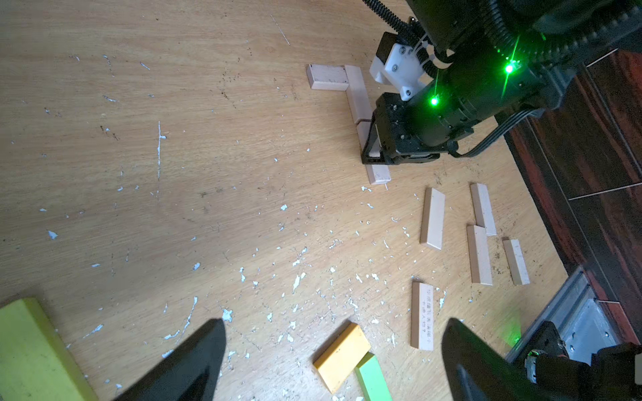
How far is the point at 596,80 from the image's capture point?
431 millimetres

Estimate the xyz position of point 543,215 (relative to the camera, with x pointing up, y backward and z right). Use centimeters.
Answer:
(-2.8, -54.2, 51.9)

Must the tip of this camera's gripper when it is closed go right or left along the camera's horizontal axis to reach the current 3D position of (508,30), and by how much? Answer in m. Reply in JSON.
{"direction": "right", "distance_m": 0.114}

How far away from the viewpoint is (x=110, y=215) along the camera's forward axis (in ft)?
0.650

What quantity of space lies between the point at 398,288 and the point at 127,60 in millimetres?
399

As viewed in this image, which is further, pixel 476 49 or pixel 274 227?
pixel 274 227

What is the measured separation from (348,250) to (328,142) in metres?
0.141

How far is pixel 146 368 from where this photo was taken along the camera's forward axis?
0.602 ft

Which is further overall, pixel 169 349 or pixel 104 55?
pixel 104 55

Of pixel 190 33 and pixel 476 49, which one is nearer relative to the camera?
pixel 476 49

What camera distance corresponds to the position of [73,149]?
19.9 cm

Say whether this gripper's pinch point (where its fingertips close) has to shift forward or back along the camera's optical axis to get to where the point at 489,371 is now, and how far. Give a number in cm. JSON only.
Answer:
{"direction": "back", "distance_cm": 2.8}

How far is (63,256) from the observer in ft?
0.591

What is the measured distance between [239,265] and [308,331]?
10.0 cm

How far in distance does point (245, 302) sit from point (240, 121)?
0.630 feet

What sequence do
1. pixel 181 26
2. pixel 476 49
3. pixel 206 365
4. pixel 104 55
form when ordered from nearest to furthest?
1. pixel 206 365
2. pixel 476 49
3. pixel 104 55
4. pixel 181 26

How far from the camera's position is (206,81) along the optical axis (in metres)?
0.265

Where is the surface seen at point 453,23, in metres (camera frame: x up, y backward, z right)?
(0.116, -0.156, 0.086)

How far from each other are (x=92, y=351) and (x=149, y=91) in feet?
0.744

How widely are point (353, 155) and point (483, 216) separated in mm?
263

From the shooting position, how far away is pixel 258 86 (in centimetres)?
29.3

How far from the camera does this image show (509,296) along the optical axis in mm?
394

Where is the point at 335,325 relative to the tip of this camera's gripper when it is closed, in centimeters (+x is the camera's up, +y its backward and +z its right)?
(-8.0, -16.1, 0.8)

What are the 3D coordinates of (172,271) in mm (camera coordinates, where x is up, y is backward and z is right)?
(-59, -206, -144)

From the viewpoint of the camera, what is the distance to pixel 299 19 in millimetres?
353

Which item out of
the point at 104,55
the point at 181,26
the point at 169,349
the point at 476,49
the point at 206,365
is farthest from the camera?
the point at 181,26

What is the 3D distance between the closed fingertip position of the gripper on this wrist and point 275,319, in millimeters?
160
